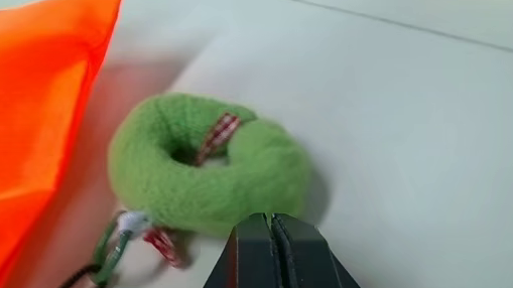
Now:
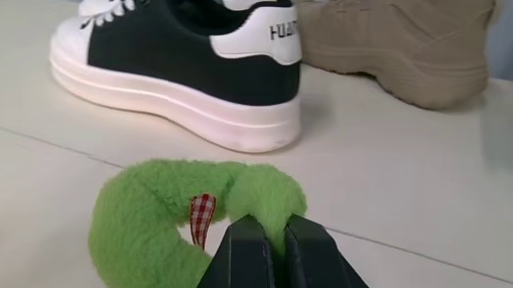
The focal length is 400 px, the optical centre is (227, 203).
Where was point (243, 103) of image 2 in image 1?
out of view
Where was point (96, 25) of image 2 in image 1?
out of view
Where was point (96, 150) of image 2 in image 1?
[357, 7]
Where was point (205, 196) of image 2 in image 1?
moved
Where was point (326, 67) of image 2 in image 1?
out of view
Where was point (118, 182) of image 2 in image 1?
moved
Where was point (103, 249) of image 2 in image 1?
moved
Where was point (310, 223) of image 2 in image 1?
on the gripper
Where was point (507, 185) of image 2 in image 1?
out of view
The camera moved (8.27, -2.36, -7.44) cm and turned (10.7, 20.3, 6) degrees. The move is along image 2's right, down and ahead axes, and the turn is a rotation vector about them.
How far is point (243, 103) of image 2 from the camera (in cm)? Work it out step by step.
In image 1: out of view, so can't triangulate
Depth ≈ 31.5 cm
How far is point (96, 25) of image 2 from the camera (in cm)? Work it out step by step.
In image 1: out of view, so can't triangulate
Depth ≈ 36.2 cm
